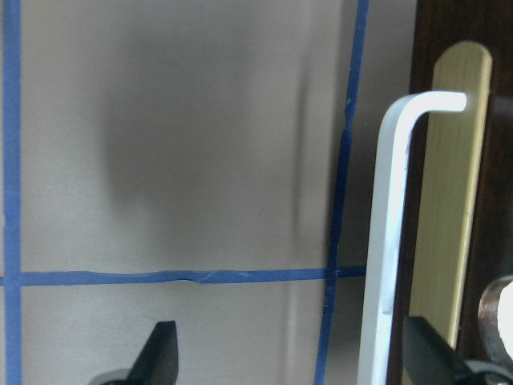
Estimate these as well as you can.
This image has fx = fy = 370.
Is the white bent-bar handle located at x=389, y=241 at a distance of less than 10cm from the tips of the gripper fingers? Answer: Yes
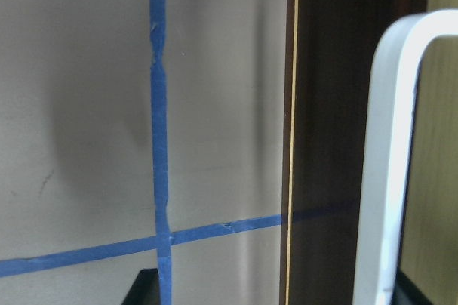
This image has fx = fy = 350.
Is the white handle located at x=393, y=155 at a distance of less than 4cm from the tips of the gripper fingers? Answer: No
